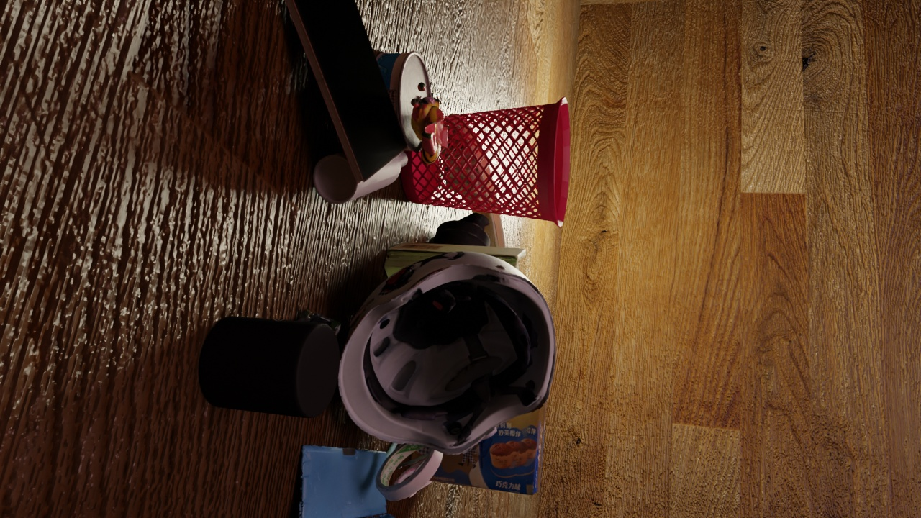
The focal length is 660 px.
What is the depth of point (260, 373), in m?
0.53
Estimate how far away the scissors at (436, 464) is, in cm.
94.9
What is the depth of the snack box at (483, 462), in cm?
106.6
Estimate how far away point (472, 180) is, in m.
1.11
